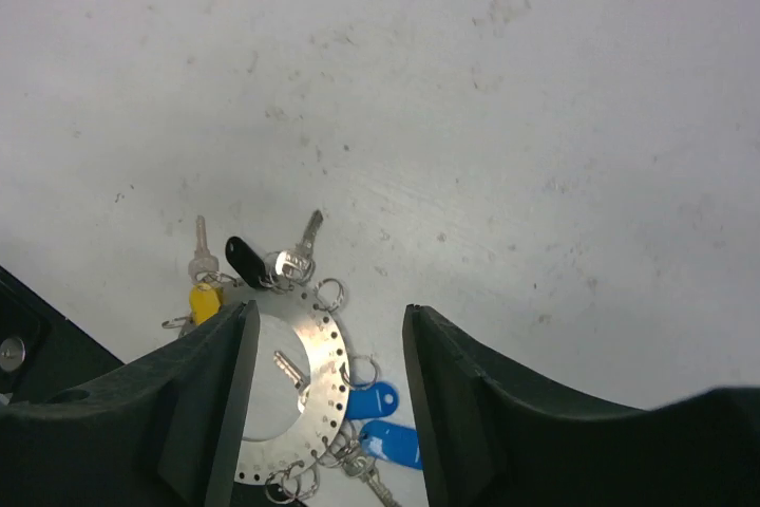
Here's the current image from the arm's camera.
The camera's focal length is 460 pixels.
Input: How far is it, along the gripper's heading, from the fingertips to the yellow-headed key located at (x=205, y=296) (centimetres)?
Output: Close to 10.7 centimetres.
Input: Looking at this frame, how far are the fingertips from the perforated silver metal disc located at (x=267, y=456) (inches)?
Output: I'd put it at 7.9 inches.
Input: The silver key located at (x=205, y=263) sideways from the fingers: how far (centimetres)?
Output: Estimate: 9.6 centimetres to the left.
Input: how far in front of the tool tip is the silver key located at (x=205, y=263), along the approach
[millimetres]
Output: About 134 millimetres along the axis.
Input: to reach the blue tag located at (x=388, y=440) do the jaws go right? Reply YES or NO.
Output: YES.
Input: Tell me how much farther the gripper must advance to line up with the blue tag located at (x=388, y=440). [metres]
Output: 0.011 metres ahead.
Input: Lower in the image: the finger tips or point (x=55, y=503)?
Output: In the image, point (x=55, y=503) appears lower than the finger tips.
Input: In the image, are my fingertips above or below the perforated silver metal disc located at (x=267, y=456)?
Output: In the image, the fingertips are above the perforated silver metal disc located at (x=267, y=456).
